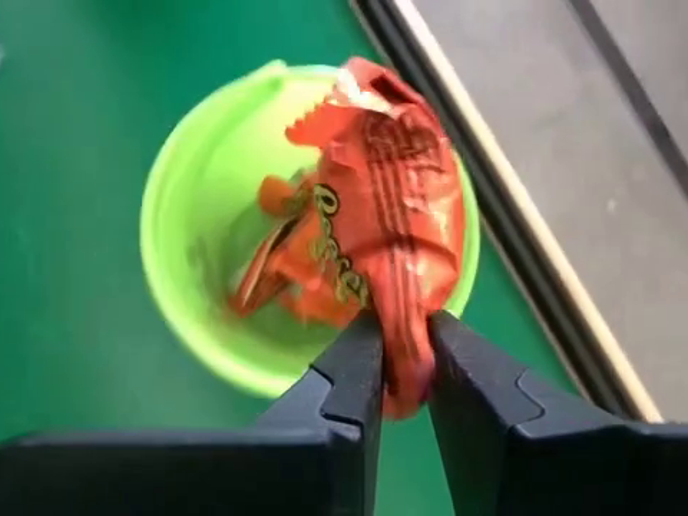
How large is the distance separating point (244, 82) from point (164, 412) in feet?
0.66

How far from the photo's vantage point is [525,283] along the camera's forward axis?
332mm

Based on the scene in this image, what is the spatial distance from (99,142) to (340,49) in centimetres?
18.0

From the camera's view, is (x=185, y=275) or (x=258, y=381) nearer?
(x=258, y=381)

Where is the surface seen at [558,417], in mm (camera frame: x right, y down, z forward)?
(28, 21, 59)

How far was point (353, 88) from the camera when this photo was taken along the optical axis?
10.7cm

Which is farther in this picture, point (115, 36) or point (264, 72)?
point (115, 36)

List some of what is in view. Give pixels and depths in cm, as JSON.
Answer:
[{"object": "orange candy", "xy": [379, 188], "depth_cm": 10.3}]

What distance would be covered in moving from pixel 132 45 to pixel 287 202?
0.16m

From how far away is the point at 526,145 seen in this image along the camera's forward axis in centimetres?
131.0

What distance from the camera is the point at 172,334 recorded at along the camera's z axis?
29.7 centimetres

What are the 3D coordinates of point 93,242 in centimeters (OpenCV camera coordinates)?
(-15.7, -0.9, 30.0)

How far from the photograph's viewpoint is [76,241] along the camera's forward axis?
0.30 meters

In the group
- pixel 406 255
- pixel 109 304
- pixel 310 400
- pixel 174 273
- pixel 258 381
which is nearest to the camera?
pixel 310 400

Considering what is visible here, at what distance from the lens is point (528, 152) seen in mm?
1306

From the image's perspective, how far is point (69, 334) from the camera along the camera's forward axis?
28.9 centimetres

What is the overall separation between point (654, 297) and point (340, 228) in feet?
4.89

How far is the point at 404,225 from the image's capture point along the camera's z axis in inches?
3.94
